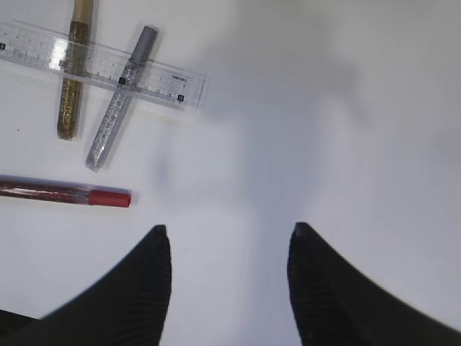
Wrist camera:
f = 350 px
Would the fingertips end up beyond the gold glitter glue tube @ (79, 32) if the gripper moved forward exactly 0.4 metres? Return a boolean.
True

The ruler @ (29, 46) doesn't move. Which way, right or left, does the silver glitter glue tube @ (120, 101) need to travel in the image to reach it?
left

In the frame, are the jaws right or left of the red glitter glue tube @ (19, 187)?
right

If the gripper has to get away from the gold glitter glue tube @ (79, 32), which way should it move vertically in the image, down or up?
down

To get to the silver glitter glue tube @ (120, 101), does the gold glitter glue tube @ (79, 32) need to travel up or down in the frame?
down

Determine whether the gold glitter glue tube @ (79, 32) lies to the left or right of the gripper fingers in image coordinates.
left

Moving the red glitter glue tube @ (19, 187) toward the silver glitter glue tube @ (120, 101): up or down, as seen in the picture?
up

